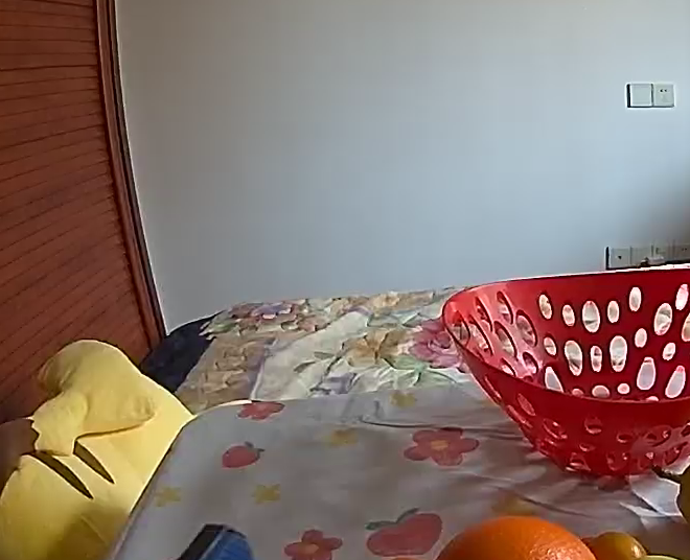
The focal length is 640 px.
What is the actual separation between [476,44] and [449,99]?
21.1 cm

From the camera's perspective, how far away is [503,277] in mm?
2266

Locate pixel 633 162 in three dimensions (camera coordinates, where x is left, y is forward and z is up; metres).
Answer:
(-0.980, 2.059, 0.430)

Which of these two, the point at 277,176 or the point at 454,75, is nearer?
the point at 454,75

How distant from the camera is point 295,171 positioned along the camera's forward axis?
226.5 cm

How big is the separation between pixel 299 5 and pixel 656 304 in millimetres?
1914

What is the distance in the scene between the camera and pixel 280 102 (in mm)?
2196

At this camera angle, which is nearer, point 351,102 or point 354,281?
point 351,102

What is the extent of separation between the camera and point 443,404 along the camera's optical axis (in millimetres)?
521

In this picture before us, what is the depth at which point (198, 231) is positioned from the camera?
7.827 ft

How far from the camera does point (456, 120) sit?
2.123 meters

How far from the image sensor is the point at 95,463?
67.8 cm

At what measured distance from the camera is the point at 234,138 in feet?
7.412

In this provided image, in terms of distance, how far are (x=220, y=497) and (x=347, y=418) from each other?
134 mm

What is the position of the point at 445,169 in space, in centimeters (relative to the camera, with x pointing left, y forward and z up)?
(-33.6, 218.2, 38.1)

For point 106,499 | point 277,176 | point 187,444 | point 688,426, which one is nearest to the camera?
point 688,426

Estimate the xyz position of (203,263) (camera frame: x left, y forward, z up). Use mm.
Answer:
(546, 2425, 68)

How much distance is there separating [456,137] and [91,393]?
1.684 meters

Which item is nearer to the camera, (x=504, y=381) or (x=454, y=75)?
(x=504, y=381)

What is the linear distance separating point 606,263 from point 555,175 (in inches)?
15.12

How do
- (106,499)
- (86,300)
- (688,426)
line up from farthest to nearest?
(86,300) → (106,499) → (688,426)

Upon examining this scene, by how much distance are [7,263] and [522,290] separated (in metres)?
0.800

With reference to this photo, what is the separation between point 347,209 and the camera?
2277mm
